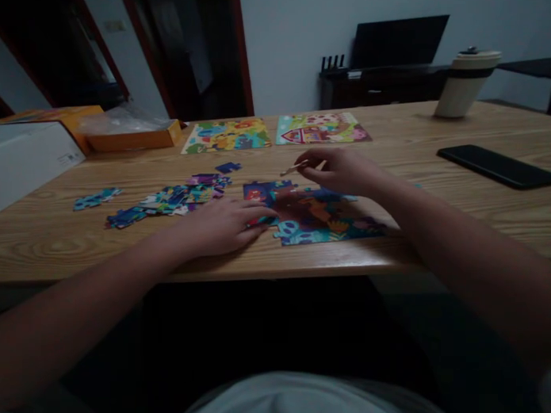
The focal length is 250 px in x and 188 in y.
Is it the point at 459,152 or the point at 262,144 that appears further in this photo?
the point at 262,144

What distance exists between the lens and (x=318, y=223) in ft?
1.204

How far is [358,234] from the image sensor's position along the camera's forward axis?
1.146 feet

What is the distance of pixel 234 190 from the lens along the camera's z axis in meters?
0.451

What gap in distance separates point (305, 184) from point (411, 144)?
30.2 cm

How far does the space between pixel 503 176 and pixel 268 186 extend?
0.386 meters

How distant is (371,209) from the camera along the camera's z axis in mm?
390

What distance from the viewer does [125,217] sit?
0.389 meters

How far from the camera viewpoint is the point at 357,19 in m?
1.959

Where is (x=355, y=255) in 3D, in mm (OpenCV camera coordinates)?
(96, 78, 324)

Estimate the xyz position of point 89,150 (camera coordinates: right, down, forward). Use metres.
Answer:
(-0.498, -0.200, 0.616)

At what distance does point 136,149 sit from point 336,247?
0.612 m

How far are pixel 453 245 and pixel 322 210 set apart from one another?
0.541 ft

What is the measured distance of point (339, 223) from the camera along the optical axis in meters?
0.365

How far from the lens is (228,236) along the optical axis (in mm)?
287

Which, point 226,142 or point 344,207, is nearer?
point 344,207

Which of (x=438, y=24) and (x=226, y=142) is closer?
(x=226, y=142)

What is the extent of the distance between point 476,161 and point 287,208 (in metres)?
0.380

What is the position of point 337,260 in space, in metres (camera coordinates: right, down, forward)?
(0.073, 0.085, 0.317)

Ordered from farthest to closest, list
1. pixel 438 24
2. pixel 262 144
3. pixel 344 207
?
pixel 438 24
pixel 262 144
pixel 344 207

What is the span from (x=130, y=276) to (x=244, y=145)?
0.489m

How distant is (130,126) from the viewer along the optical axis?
0.552m

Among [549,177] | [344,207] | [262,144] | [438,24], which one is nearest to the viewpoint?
[344,207]
